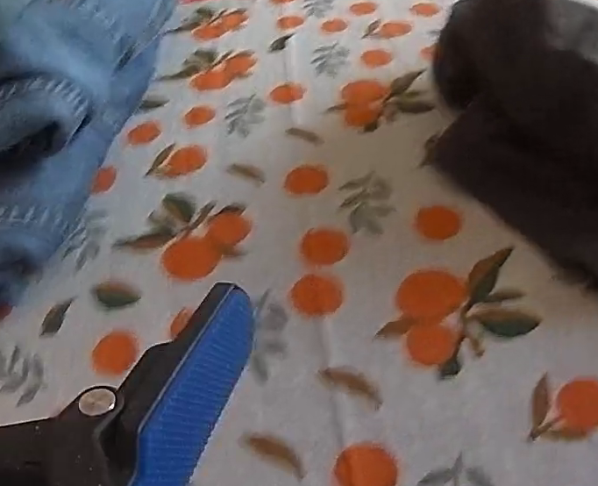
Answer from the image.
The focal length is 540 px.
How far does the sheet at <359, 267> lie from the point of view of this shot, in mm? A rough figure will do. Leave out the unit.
234
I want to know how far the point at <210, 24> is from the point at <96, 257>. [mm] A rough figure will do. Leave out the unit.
223
